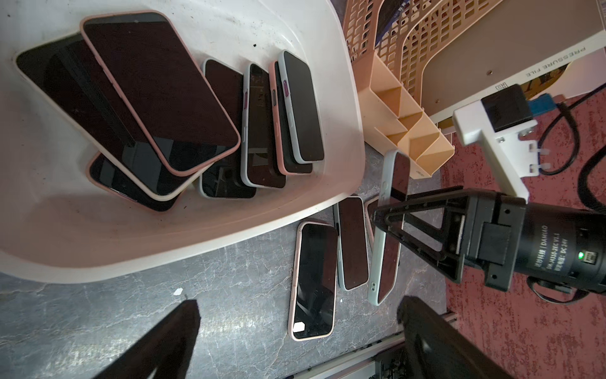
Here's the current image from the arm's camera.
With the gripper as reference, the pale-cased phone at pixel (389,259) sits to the right.
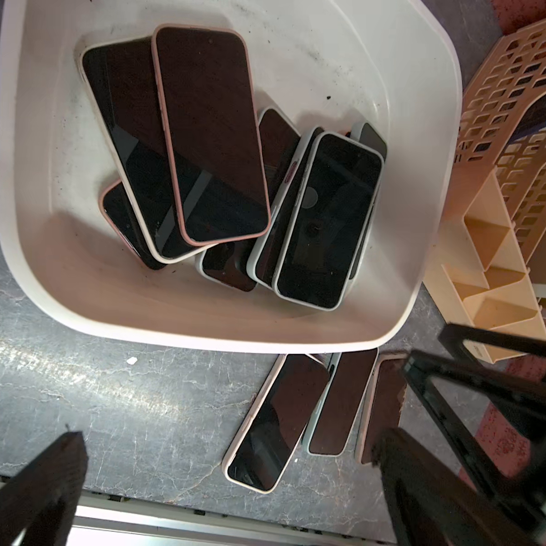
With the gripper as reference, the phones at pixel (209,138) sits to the left.
